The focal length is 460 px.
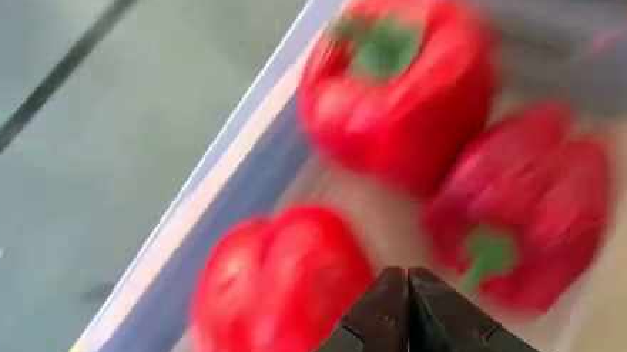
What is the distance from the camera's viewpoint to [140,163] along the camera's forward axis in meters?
1.368

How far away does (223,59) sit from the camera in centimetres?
142.9

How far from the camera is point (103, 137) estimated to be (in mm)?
1440

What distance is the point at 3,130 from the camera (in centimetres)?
155.9

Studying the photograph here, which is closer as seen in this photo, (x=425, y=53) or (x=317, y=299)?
(x=317, y=299)

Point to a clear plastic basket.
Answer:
(214, 221)

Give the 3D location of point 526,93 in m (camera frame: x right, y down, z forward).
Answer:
(0.108, -0.042, 0.226)

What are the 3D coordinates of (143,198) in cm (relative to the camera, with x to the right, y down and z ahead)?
(-46.0, 6.5, 132.3)

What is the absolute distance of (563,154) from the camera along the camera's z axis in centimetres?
15.2

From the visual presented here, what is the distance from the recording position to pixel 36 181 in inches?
56.97

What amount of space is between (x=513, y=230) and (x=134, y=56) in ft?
5.108

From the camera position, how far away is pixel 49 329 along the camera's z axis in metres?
1.255

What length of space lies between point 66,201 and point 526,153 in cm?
145.8

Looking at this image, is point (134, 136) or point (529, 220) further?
point (134, 136)

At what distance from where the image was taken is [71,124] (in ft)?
4.898

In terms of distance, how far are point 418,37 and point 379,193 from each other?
0.284ft

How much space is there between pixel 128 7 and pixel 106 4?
0.305ft
